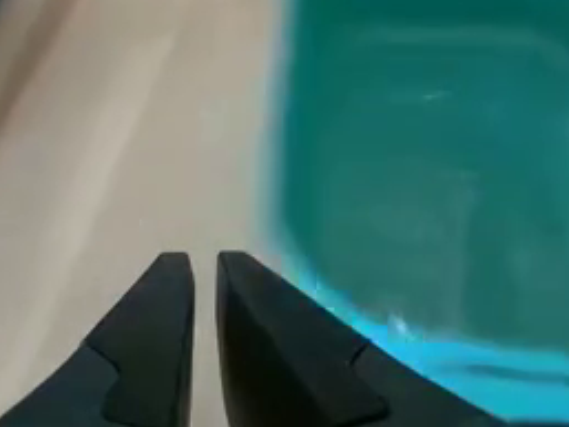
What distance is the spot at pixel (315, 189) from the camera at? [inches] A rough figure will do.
9 in or so.
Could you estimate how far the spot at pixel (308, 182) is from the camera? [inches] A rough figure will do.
That's 9 in.
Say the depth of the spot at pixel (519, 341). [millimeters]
Close to 197 mm.
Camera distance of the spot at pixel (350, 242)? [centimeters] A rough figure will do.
21 cm from the camera.
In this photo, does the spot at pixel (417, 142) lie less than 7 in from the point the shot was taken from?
no
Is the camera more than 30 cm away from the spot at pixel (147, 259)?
no
